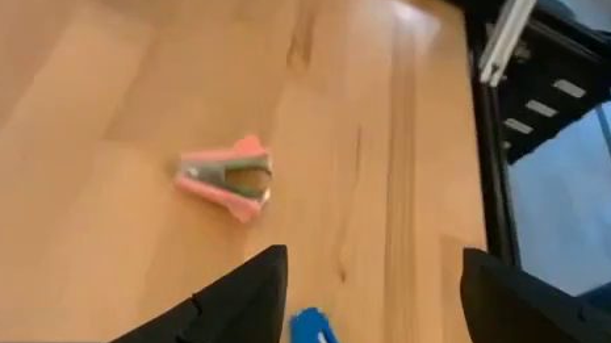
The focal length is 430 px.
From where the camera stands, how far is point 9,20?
27.1cm

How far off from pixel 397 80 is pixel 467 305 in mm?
308

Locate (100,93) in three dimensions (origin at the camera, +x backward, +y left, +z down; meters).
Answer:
(-0.268, 0.124, -0.047)

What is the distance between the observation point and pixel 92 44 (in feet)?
0.932

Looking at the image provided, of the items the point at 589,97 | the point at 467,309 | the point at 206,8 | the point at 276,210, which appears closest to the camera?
the point at 467,309

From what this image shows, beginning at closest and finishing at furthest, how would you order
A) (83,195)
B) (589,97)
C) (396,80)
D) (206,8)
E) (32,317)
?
1. (32,317)
2. (83,195)
3. (206,8)
4. (396,80)
5. (589,97)

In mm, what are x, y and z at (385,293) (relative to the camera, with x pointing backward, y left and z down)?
(-271, -52, 80)

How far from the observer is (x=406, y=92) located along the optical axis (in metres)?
0.377

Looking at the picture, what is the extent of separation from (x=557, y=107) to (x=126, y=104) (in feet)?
1.748

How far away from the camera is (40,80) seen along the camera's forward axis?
258mm

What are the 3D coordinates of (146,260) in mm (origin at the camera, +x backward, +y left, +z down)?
(-230, 84, 48)

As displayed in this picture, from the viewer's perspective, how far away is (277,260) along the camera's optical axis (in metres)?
0.096

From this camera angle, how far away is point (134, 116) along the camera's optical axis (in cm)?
26.9

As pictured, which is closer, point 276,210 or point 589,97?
point 276,210

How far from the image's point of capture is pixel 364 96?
354 mm

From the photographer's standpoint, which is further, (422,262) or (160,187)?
(422,262)

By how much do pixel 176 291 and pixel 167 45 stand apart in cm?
17.2

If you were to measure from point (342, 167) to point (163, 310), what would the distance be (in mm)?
153

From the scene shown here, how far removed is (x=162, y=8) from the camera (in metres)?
0.320

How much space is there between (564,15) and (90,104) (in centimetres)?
53.8

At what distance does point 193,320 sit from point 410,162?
11.44 inches

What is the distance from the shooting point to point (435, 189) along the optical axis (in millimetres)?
333

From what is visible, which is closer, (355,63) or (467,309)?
(467,309)
